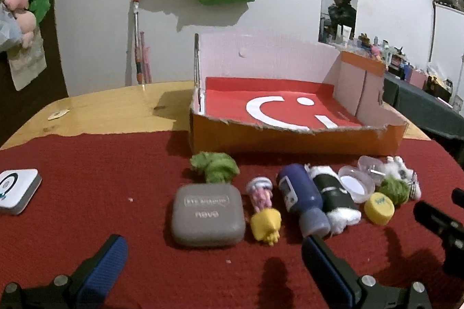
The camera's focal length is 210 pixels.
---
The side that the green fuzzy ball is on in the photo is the right.
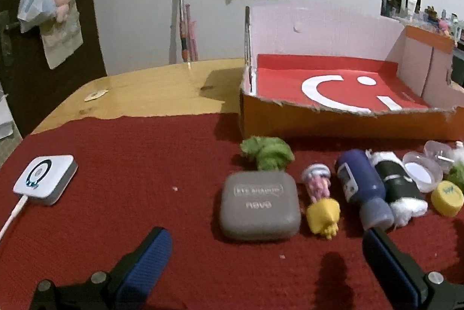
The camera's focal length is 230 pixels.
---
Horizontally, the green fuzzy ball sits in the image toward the right.
